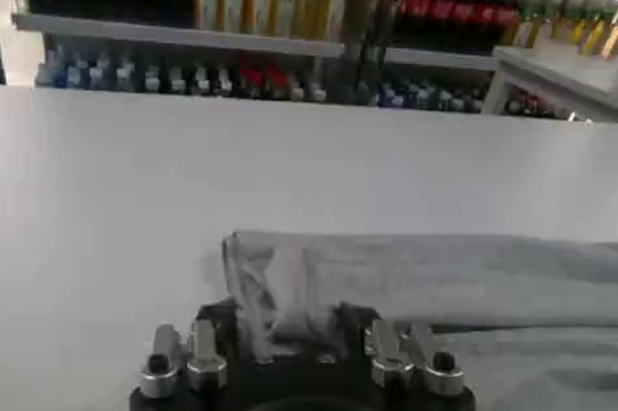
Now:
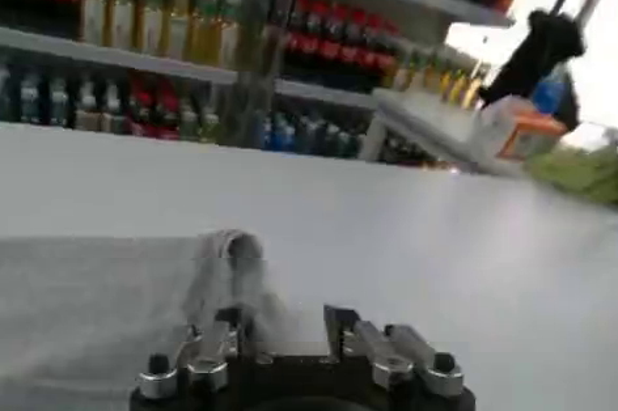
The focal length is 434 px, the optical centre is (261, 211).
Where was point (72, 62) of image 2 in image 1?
[186, 49]
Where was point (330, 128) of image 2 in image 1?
[443, 96]
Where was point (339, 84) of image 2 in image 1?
[453, 46]
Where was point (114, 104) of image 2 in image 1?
[226, 86]
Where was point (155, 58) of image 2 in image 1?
[263, 37]
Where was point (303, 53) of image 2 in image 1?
[413, 17]
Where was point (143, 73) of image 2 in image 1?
[251, 56]
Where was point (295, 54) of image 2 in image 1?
[405, 19]
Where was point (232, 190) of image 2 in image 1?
[377, 144]
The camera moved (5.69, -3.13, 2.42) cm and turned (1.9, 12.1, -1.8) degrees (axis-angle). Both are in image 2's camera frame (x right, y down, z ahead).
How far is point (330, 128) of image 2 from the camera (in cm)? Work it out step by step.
Same point in image 1: (443, 96)
Lens distortion: small
With the camera's turn undone = (443, 96) rotated by (-1.9, -12.1, 1.8) degrees = (345, 122)
Shift in x = 345 − 330 = 15 px
Pixels from centre = 345 − 261 = 84 px
Depth = (focal length × move right − pixels from centre × move ahead) / shift = (434 × 5.69 − 84 × 2.42) / 15 = (2469.46 − 203.28) / 15 = 2266.18 / 15 = 151.1 cm
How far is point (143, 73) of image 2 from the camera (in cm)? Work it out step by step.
Same point in image 1: (251, 56)
Lens distortion: small
With the camera's turn undone = (251, 56) rotated by (-1.9, -12.1, 1.8) degrees = (163, 67)
Shift in x = 163 − 143 = 20 px
Pixels from centre = 163 − 261 = -98 px
Depth = (focal length × move right − pixels from centre × move ahead) / shift = (434 × 5.69 − (-98) × 2.42) / 20 = (2469.46 − (-237.16)) / 20 = 2706.62 / 20 = 135.3 cm
